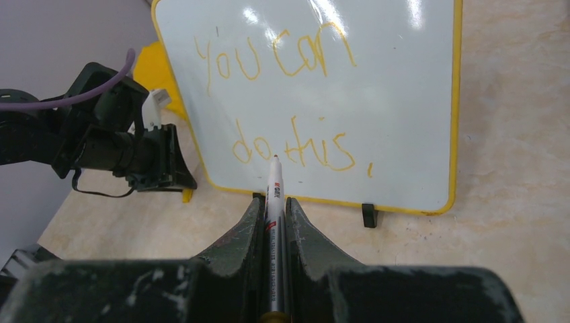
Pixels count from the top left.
Is the distance from the camera to the point at (116, 194) greater than the distance to the point at (189, 174)? Yes or no?
Yes.

Camera distance of the point at (54, 132) (inches)? Roughly is fine.
Around 13 inches.

is the point at (60, 93) further away than 50 inches from cam
Yes or no?
No.

I'd like to know which is nearer the camera: the point at (27, 215) or the point at (119, 50).
The point at (27, 215).

At what distance from the camera does the point at (6, 198) appear (inches)? Roughly is fine.
Around 25 inches.

Report the point-to-point distance between the point at (119, 50) and the point at (189, 174). In inches, please. Roughly is fine.
Around 21 inches.

